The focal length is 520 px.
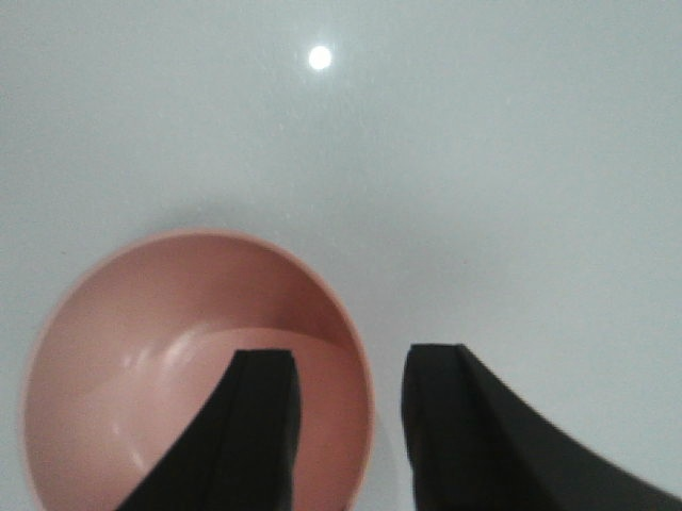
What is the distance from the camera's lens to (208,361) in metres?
0.24

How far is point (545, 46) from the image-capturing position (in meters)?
0.27

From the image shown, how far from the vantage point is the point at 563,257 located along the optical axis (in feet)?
0.82

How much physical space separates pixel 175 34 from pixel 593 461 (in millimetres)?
284

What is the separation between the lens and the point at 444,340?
0.25 metres

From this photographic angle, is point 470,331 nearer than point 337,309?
No

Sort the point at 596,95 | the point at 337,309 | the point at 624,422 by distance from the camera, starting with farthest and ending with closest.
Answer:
the point at 596,95
the point at 624,422
the point at 337,309

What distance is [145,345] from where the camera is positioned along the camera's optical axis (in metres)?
0.24

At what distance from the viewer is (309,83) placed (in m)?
0.27

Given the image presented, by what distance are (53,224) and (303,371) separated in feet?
0.50

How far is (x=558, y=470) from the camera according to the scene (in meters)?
0.07

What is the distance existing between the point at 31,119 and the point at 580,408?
31.1cm

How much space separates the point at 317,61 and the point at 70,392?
194 mm

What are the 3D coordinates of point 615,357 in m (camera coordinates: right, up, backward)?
(0.126, -0.052, -0.240)

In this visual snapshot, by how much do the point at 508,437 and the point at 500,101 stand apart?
0.711 ft

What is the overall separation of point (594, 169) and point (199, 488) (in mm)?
238

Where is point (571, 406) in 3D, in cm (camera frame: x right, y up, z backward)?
(10.5, -7.4, -23.8)

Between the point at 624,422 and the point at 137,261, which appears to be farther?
the point at 624,422

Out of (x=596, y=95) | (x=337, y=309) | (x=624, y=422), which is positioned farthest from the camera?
(x=596, y=95)

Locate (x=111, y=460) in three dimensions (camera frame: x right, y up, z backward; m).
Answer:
(-0.097, -0.093, -0.226)

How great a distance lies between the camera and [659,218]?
248 mm

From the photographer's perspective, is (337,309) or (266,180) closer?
(337,309)

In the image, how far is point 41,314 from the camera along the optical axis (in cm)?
26.6
